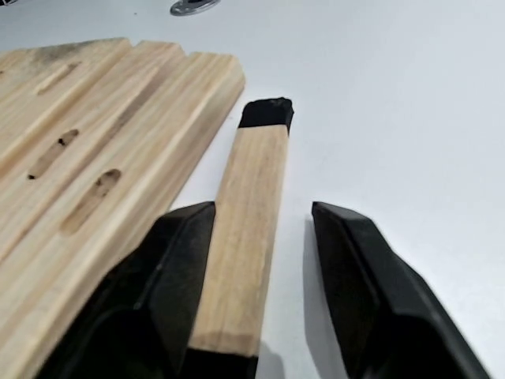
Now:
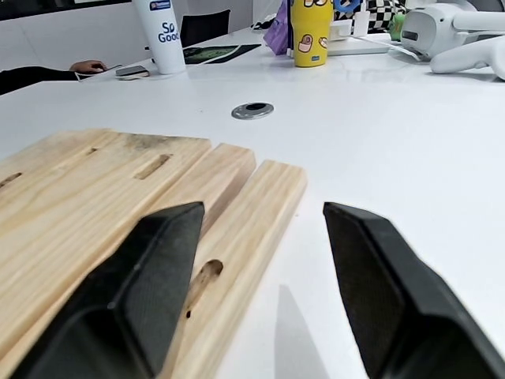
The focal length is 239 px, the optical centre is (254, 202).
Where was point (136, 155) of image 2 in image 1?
[41, 70]
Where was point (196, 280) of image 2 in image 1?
[92, 194]
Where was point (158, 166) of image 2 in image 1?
[61, 78]
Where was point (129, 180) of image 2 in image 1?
[28, 98]
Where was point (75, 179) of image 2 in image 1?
out of view
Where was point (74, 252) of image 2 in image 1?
out of view
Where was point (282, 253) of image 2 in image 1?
[207, 158]
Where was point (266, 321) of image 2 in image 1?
hidden
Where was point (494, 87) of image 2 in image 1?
out of view
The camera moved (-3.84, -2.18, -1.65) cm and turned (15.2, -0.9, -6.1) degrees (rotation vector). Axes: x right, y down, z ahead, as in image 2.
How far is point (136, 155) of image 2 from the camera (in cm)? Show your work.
Match in image 1: (41, 70)
Lens distortion: small
Corrected for the turn = (41, 70) rotated by (-15.2, 0.9, 6.1) degrees = (80, 126)
Disparity in x = 80 - 136 = -56 px
Pixels from centre = 80 - 254 = -174 px
Depth = (focal length * move right - pixels from centre * move ahead) / disparity = (239 * (-3.84) - (-174) * (-1.65)) / (-56) = (-917.76 - 287.1) / (-56) = -1204.86 / (-56) = 21.5 cm
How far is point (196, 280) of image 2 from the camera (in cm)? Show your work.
Match in image 1: (92, 194)
Lens distortion: small
Corrected for the turn = (92, 194) rotated by (-15.2, 0.9, 6.1) degrees = (93, 241)
Disparity in x = 93 - 196 = -103 px
Pixels from centre = 93 - 254 = -161 px
Depth = (focal length * move right - pixels from centre * move ahead) / disparity = (239 * (-3.84) - (-161) * (-1.65)) / (-103) = (-917.76 - 265.65) / (-103) = -1183.41 / (-103) = 11.5 cm
